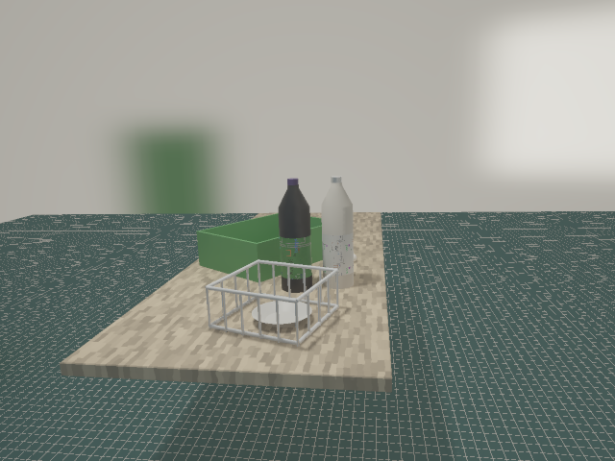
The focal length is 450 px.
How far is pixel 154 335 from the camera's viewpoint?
1.02m

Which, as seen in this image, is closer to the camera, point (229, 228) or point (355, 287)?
point (355, 287)

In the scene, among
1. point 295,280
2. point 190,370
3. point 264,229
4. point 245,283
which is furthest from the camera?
point 264,229

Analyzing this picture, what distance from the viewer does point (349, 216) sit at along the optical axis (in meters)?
1.24

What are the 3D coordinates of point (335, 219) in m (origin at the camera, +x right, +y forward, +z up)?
(0.077, 1.231, 0.030)

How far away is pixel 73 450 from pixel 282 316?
1104 mm

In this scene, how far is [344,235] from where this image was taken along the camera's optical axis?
1.24m

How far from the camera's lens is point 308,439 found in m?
1.64

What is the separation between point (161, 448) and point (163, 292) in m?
0.69

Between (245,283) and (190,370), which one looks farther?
(245,283)

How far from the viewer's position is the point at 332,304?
3.740 feet

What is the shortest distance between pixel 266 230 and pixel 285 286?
0.52 metres

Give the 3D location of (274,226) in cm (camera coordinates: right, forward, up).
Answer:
(-13.0, 177.8, 1.7)

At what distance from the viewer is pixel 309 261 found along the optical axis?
1.26 meters

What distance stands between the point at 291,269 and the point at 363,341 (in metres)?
0.35

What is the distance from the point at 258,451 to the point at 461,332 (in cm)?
133.1

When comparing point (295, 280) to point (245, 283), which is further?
point (245, 283)

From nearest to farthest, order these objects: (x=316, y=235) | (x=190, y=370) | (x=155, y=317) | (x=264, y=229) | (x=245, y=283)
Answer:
(x=190, y=370)
(x=155, y=317)
(x=245, y=283)
(x=316, y=235)
(x=264, y=229)

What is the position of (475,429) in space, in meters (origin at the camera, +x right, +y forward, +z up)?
(0.613, 1.661, -0.729)

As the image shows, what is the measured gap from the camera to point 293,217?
3.969 feet

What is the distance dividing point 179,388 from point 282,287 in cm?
101.2

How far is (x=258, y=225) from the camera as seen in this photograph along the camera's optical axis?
67.57 inches

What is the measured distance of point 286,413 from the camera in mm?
1794
